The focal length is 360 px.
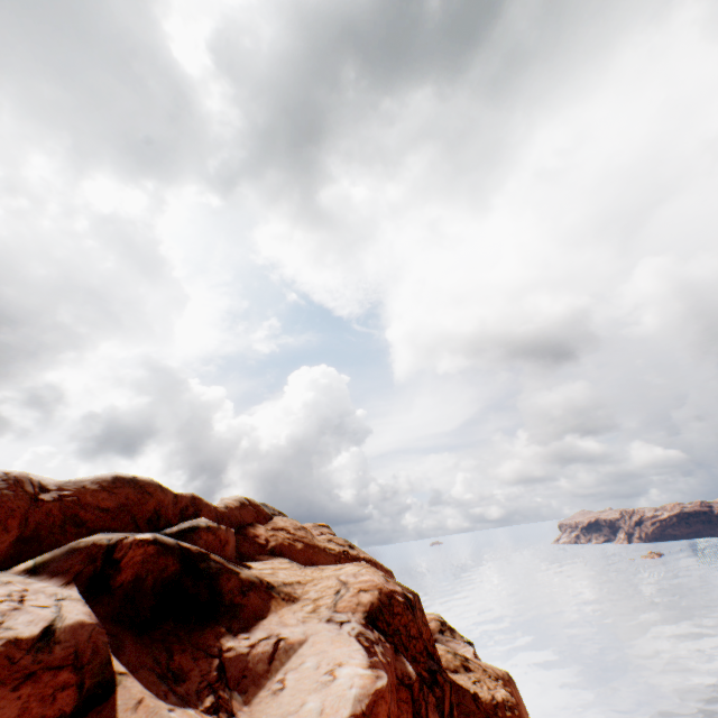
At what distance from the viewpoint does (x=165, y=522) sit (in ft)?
78.7

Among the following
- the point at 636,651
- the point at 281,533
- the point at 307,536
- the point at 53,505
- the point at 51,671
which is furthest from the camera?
the point at 636,651

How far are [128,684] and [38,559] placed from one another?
27.2 feet

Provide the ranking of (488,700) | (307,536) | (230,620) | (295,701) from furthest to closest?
(307,536) → (488,700) → (230,620) → (295,701)

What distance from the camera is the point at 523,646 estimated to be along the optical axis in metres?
74.3

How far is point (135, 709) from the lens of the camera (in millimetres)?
11070

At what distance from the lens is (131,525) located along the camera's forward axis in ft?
73.0

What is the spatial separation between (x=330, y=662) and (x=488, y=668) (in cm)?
2192

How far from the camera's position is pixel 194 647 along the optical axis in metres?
14.9

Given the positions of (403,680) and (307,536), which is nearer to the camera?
(403,680)

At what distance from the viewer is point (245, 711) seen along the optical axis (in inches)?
517

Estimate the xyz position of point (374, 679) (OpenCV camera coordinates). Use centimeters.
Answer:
(58, 1225, 1373)

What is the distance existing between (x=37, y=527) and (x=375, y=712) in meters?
18.9

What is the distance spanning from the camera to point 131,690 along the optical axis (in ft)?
38.1

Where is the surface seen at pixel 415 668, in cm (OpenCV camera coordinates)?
(276, 1508, 1752)

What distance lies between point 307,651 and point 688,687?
68782 millimetres

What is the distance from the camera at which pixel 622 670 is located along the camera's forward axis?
5838 cm

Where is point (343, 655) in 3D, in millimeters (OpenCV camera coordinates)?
(-638, 12508, 15133)

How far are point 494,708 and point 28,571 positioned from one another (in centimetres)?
2661

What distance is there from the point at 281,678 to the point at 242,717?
212 cm

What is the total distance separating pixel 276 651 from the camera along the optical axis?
15758mm

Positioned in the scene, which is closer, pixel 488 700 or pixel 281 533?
pixel 488 700

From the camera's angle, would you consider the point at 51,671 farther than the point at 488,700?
No
